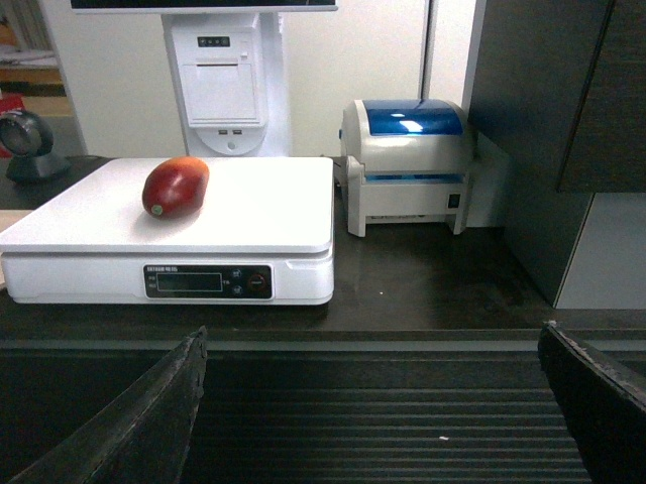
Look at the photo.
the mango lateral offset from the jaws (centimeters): left 17.4
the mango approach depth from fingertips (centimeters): 31.5
